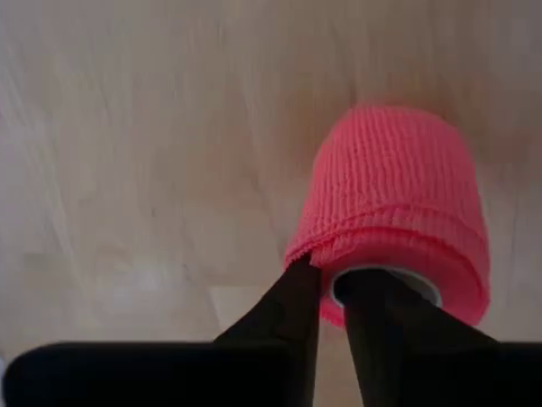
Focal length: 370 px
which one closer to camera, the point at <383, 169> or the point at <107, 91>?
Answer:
The point at <383, 169>.
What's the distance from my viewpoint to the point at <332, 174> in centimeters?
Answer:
Around 10.7cm.
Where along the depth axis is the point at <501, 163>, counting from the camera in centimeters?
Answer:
Around 12.7cm.
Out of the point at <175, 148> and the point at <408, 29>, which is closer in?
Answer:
The point at <408, 29>.
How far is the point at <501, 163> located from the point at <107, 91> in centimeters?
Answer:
Around 16.6cm.
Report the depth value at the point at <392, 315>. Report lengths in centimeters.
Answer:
Around 6.6cm.
